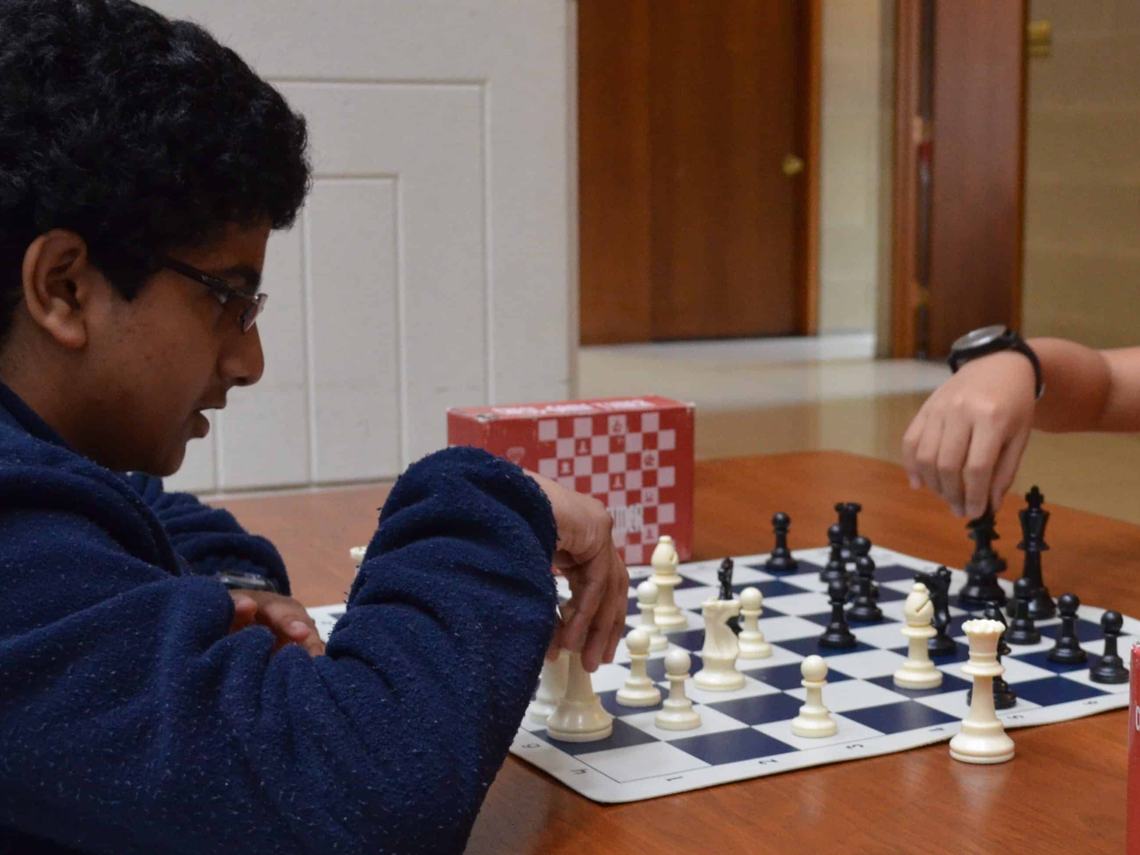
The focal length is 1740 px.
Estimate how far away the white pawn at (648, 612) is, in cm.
137.7
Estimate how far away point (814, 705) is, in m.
1.112
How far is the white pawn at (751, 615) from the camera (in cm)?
131.1
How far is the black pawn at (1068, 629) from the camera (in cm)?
129.7
